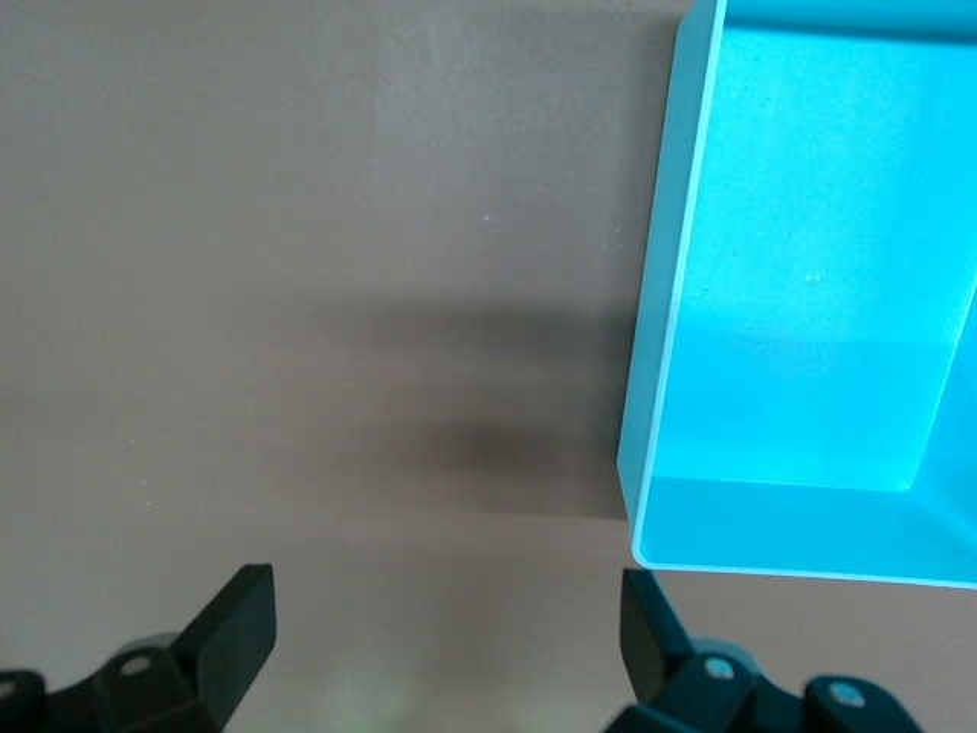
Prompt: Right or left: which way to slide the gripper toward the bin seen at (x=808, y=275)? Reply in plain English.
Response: To line up with the bin seen at (x=808, y=275), the gripper must shift right.

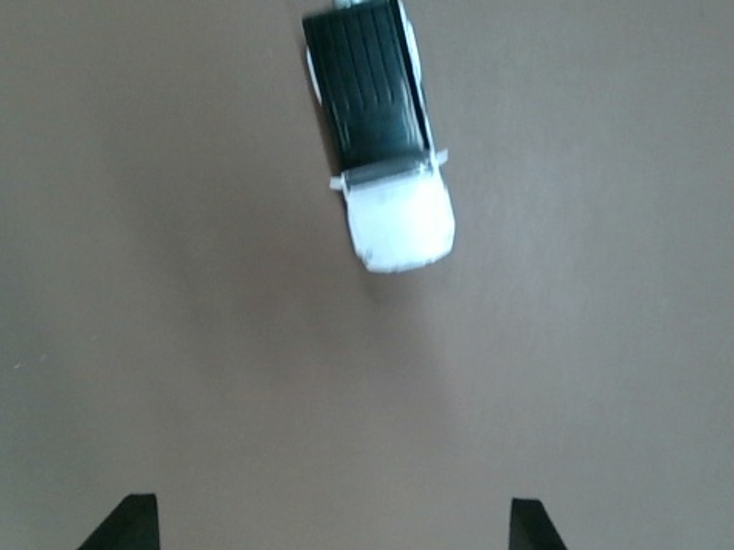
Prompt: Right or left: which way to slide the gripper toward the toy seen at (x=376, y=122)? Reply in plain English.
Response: To line up with the toy seen at (x=376, y=122), the gripper must shift right.

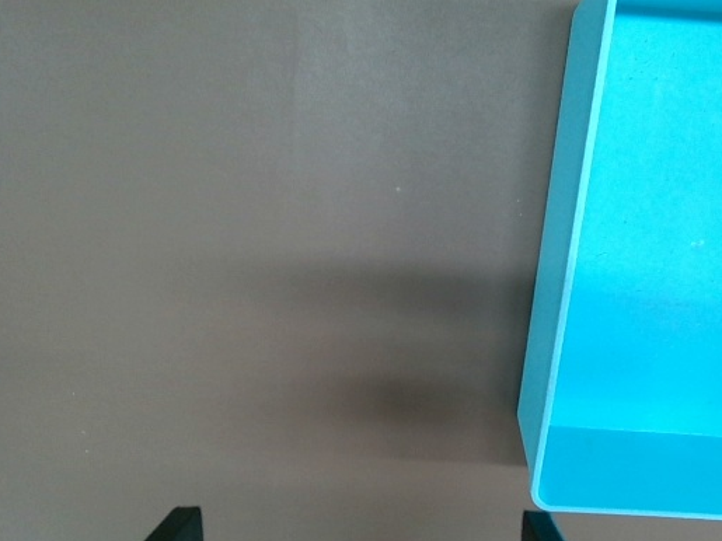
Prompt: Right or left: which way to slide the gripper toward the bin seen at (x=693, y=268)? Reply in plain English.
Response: To line up with the bin seen at (x=693, y=268), the gripper must shift right.

